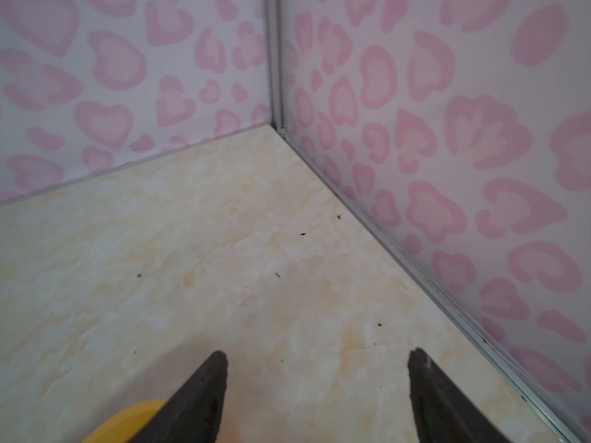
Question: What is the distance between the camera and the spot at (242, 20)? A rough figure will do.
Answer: ~0.42 meters

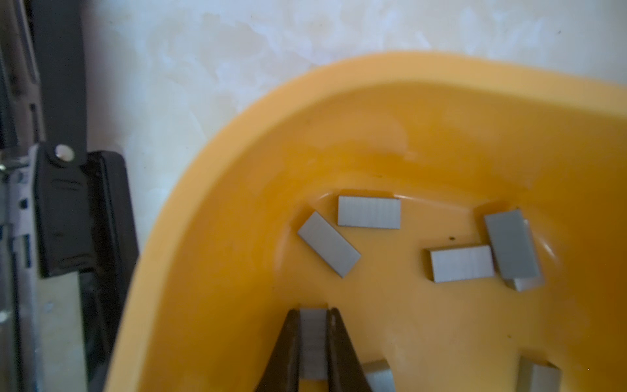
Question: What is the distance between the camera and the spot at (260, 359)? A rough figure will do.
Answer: ~0.09 meters

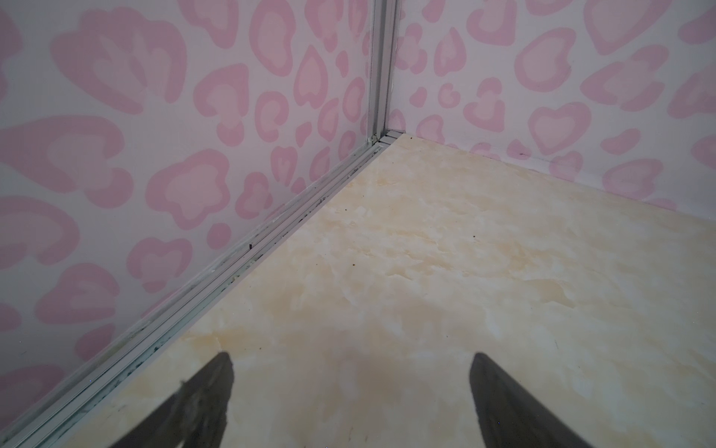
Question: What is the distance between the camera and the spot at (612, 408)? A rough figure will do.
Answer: ~0.18 meters

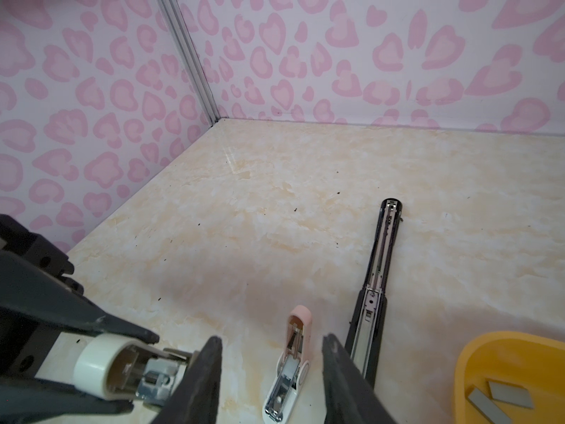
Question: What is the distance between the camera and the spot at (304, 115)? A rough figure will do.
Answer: ~0.66 meters

